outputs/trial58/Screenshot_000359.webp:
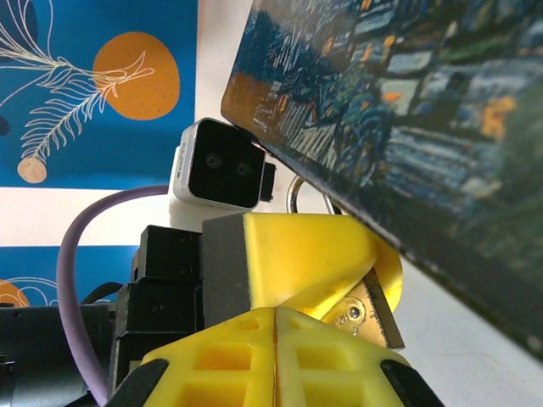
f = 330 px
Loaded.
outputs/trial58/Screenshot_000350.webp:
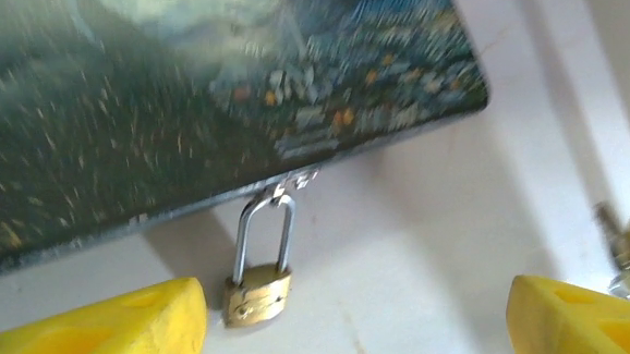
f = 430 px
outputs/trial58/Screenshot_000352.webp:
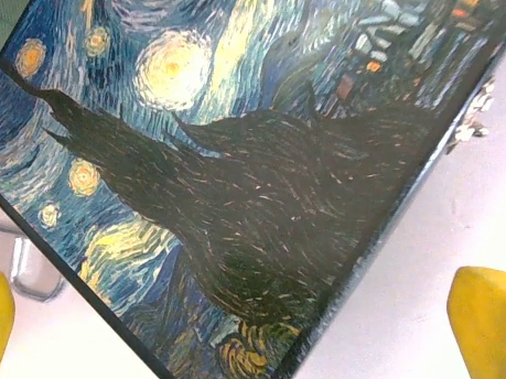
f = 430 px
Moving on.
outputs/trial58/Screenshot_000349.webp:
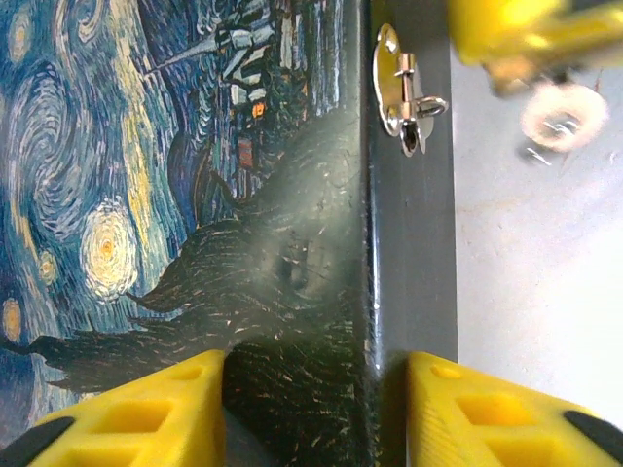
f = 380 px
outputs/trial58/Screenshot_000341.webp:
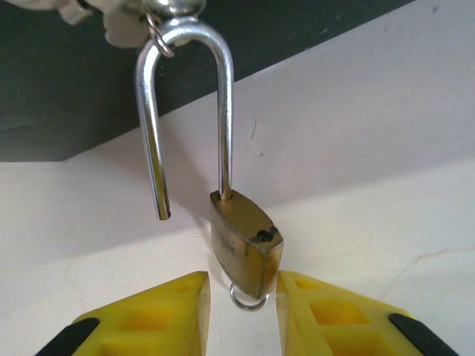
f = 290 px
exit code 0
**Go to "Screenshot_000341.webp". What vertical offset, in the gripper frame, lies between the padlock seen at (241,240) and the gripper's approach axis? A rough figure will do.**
up 2 cm

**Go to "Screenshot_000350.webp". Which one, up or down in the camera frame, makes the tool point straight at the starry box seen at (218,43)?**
up

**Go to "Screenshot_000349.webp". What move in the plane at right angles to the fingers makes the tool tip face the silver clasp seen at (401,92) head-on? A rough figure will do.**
right 2 cm, up 6 cm

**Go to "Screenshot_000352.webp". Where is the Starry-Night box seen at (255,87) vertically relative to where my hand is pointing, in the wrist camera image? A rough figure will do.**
up 2 cm

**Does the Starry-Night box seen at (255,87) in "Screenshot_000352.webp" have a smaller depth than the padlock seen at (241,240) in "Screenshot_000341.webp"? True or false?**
false

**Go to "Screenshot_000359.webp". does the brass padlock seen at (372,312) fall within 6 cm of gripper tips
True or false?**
true

